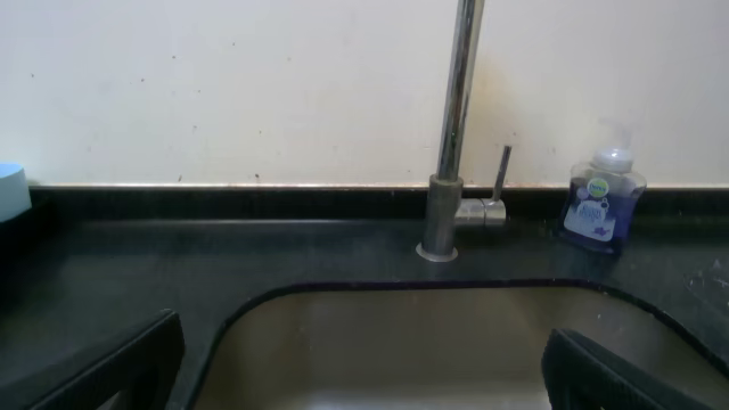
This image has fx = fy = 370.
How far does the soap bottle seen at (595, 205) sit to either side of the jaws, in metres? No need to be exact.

The lateral offset of the soap bottle seen at (595, 205) from the gripper fingertips is 0.23 m right.

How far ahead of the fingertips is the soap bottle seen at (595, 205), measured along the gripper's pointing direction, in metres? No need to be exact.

Along the gripper's pointing direction, the soap bottle seen at (595, 205) lies ahead of the fingertips by 0.28 m.

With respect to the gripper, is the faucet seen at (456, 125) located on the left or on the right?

To grasp the faucet seen at (456, 125), the jaws have to slide right.

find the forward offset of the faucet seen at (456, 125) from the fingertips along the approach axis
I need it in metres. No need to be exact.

The along-axis distance from the fingertips to the faucet seen at (456, 125) works out to 0.26 m.

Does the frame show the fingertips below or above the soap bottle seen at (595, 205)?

In the frame, the fingertips are below the soap bottle seen at (595, 205).

